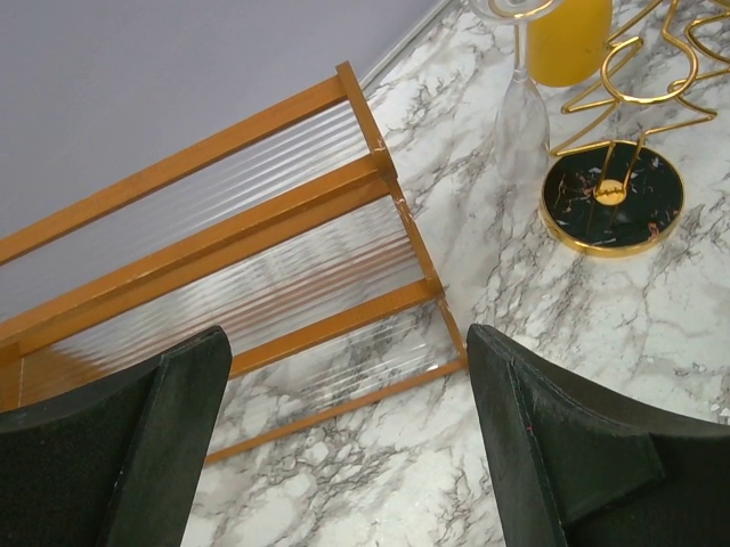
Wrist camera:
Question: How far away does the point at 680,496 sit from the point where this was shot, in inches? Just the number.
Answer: 2.1

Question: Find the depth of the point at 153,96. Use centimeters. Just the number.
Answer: 54.8

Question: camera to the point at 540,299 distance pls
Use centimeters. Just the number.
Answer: 52.6

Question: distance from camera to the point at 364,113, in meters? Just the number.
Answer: 0.307

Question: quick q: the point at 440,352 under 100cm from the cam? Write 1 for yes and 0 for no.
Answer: 1

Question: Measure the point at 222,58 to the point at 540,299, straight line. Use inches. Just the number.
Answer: 19.9

